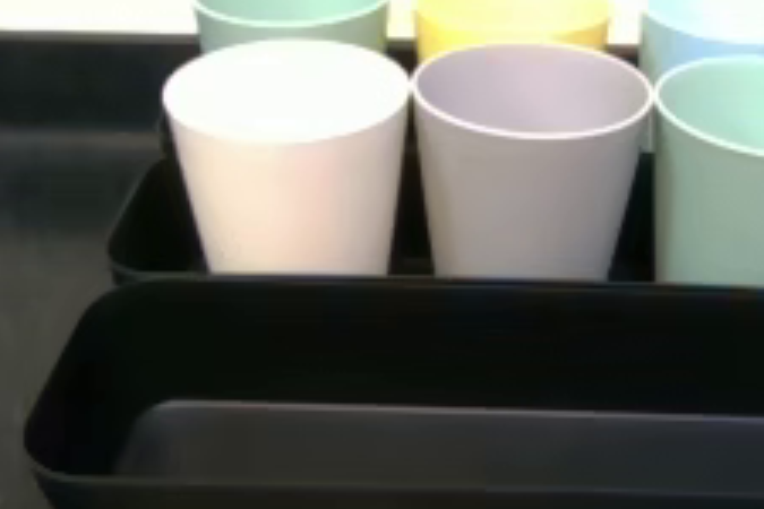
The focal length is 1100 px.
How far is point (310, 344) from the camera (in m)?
0.332
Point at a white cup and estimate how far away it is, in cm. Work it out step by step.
Position in the image: (286, 106)
Edges: (178, 157), (398, 157)
Size in the image = 398 - 178 = 220 px
Real size: about 6.6 cm
Depth = focal length * real size / size in the image = 1100 * 6.6 / 220 = 33.0 cm
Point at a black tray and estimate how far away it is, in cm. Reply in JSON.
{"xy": [307, 432], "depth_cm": 33.7}
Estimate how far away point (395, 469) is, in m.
0.326
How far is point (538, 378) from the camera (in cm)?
33.8
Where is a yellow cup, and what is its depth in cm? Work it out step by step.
Position in the image: (480, 8)
Edges: (415, 18), (608, 7)
Size in the image = sqrt((608 - 415)^2 + (18 - 7)^2) = 193 px
Real size: about 8.0 cm
Depth = focal length * real size / size in the image = 1100 * 8.0 / 193 = 45.6 cm
